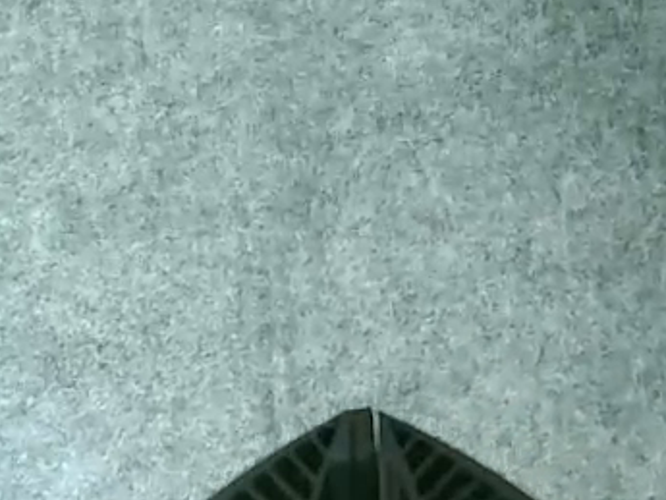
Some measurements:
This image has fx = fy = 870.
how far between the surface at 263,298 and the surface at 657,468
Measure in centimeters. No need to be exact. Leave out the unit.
13
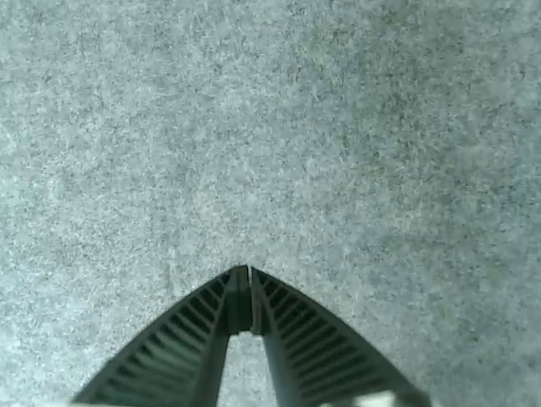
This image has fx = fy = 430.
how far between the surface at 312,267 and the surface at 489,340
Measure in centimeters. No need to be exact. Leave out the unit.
11
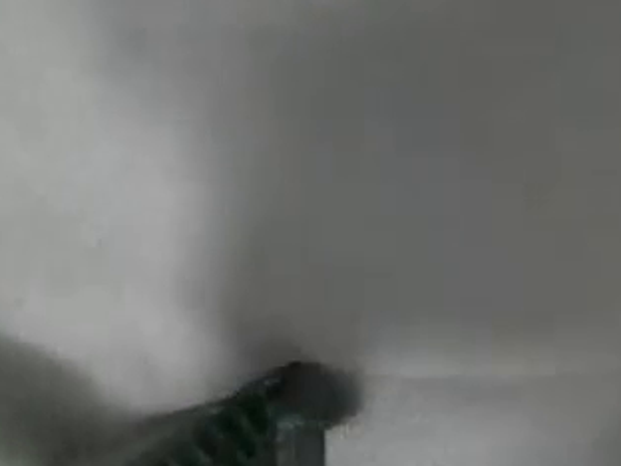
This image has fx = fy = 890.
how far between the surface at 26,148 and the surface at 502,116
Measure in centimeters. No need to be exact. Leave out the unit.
6
